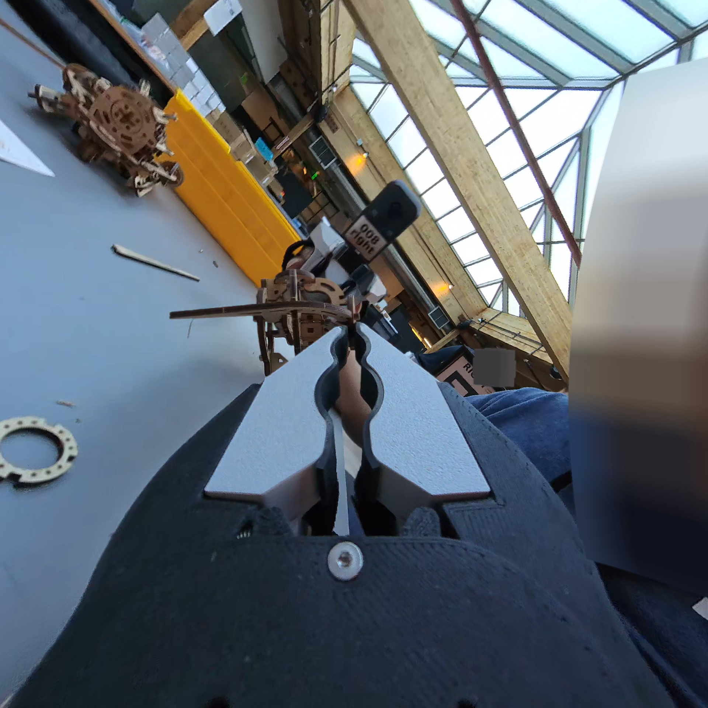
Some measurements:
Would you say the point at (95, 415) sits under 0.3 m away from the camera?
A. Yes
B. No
A
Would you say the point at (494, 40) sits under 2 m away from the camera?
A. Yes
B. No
B
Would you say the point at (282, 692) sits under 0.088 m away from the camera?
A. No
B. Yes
B
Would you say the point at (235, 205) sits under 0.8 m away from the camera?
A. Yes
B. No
A
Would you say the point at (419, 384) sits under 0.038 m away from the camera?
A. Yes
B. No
B
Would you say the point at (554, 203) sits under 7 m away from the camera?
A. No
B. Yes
B
